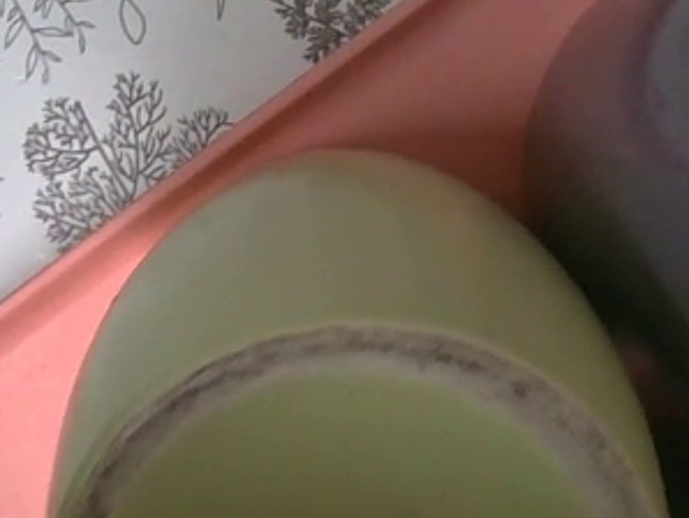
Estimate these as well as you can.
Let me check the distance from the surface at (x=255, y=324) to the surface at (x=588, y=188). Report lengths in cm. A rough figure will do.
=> 7
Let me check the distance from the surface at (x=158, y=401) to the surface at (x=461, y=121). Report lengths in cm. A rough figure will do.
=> 11
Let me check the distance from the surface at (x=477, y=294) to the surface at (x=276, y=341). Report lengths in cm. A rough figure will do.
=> 2
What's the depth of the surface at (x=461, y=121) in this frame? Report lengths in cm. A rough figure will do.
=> 18
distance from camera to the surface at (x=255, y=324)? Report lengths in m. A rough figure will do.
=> 0.08
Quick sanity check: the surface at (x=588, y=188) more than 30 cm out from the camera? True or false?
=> False.
